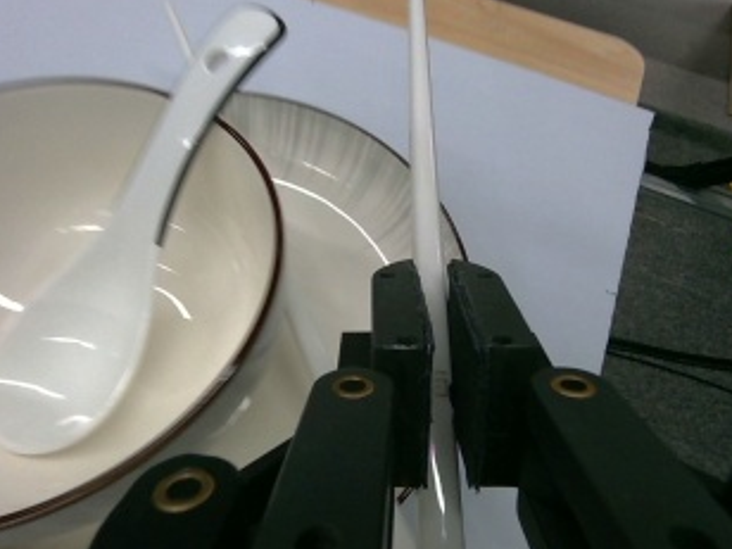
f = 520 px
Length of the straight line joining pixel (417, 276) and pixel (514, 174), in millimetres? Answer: 147
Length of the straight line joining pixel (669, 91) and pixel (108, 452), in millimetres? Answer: 1410
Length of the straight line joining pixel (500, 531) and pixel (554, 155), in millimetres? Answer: 164
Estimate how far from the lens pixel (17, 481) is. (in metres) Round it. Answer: 0.14
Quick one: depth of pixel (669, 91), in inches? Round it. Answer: 47
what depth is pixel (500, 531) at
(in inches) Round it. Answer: 6
